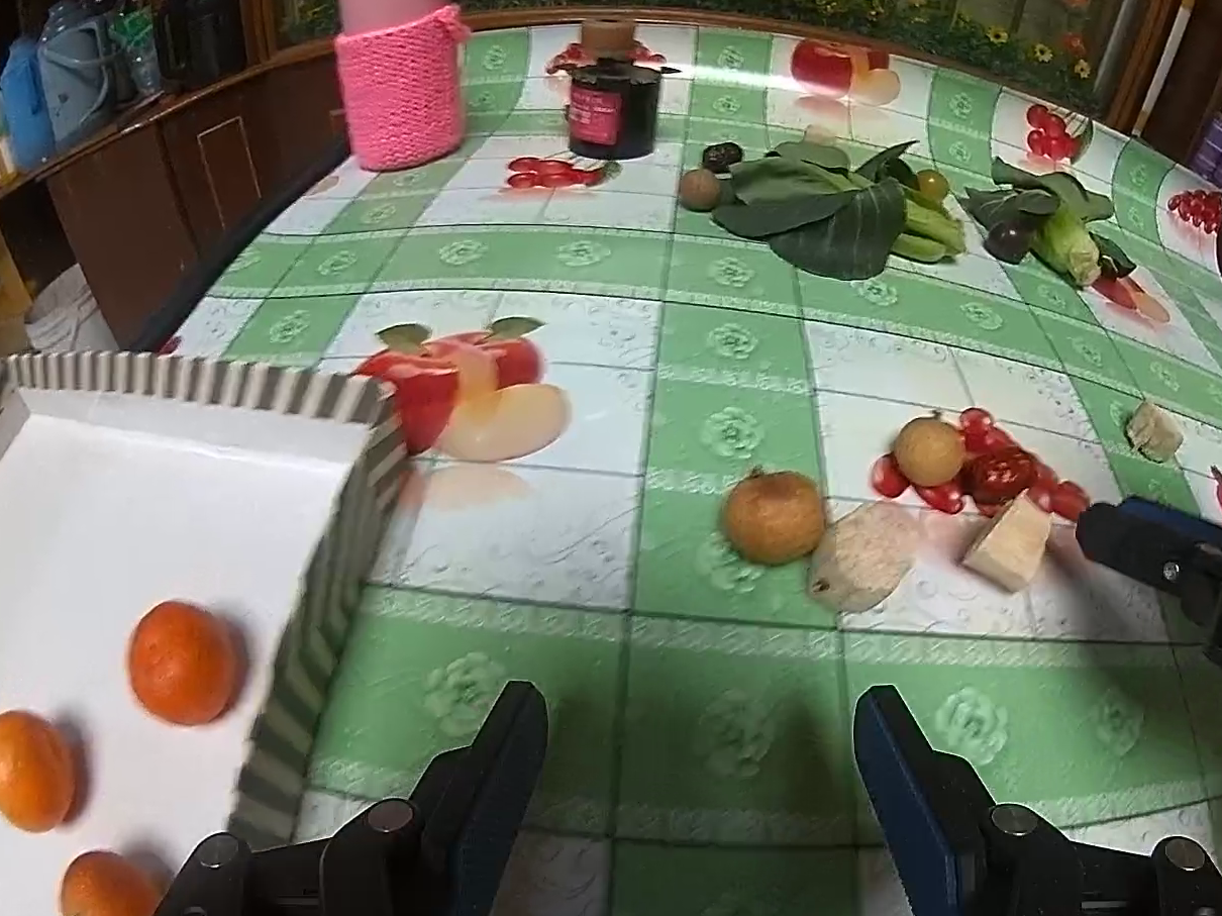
1. Set the gripper width for the round brown fruit located at (776, 511): how wide is it? [inches]
The real width of the round brown fruit located at (776, 511) is roughly 1.1 inches.
2. Camera-to-round brown fruit located at (776, 511) range? [inches]
The distance from the camera to the round brown fruit located at (776, 511) is 6.4 inches.
